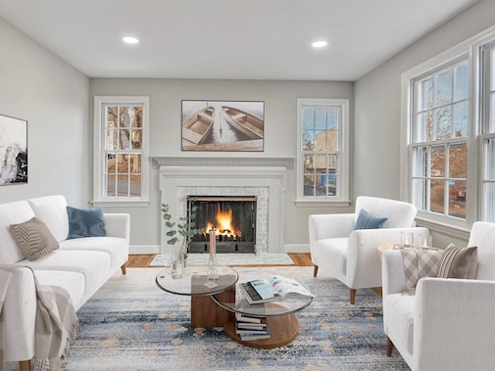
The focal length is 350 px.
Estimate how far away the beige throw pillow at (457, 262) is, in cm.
205.5
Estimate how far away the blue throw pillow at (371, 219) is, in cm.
350.6
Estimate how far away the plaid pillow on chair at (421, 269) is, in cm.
224.8
